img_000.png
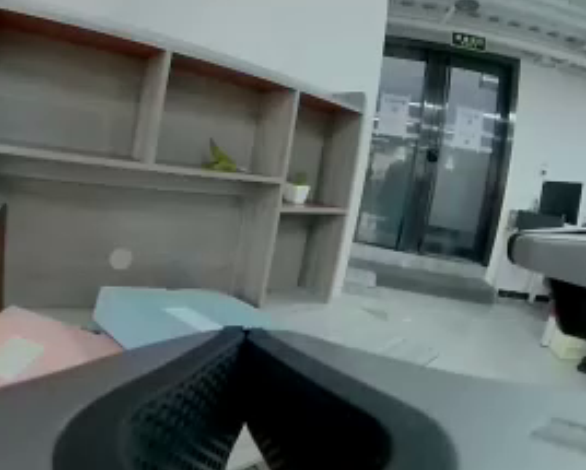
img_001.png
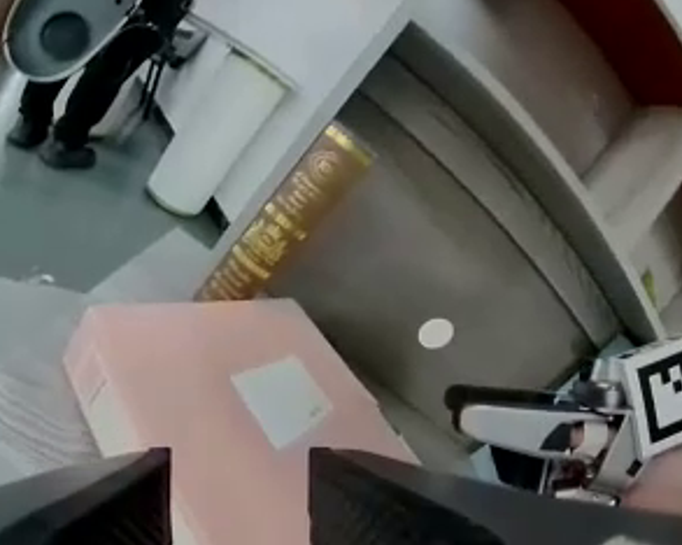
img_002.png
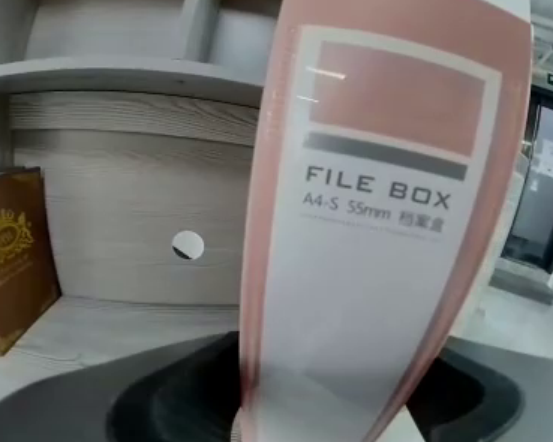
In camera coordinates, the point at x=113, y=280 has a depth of 34.2 cm.
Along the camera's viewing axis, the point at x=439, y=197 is 3.9 cm out.
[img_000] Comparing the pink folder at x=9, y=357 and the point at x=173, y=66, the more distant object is the point at x=173, y=66.
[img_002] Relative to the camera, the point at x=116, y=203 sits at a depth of 31.1 cm.
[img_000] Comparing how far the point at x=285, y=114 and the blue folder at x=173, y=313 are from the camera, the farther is the point at x=285, y=114.
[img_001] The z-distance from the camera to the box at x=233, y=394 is 19.5 cm.
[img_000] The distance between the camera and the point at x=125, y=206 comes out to 63.2 cm.
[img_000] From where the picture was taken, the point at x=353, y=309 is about 98.0 cm away.
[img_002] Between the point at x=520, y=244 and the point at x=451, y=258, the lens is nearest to the point at x=451, y=258.
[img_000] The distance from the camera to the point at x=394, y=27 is 311.9 cm.
